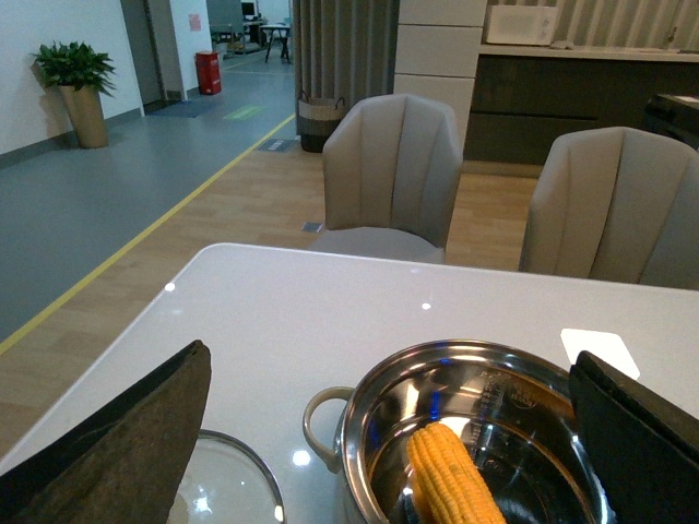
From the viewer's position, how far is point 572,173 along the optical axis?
1047 millimetres

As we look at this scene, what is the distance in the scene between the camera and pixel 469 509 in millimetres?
307

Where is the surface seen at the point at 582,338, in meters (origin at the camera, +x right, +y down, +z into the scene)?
(0.356, 0.107, 0.660)

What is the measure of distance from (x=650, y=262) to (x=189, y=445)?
4.103 ft

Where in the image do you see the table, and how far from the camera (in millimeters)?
[294, 318], 699 millimeters

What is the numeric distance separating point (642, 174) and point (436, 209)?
0.546 meters

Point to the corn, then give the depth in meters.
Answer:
(447, 490), 0.325 meters

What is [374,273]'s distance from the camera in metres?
0.827

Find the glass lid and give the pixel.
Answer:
(235,481)

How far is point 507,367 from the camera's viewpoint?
0.398 meters

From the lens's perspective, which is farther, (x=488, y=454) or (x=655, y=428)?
(x=488, y=454)

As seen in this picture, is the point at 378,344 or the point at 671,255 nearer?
the point at 378,344

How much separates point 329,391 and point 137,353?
0.359 m

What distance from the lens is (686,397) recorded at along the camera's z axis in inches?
21.79

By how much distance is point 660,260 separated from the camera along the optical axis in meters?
1.047

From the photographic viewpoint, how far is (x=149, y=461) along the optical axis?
7.5 centimetres

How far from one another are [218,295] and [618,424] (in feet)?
2.402

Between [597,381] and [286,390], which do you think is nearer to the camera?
[597,381]

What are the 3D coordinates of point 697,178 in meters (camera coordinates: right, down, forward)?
(0.779, -0.202, 0.966)

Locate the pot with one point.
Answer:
(470, 436)

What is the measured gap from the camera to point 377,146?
1381 millimetres
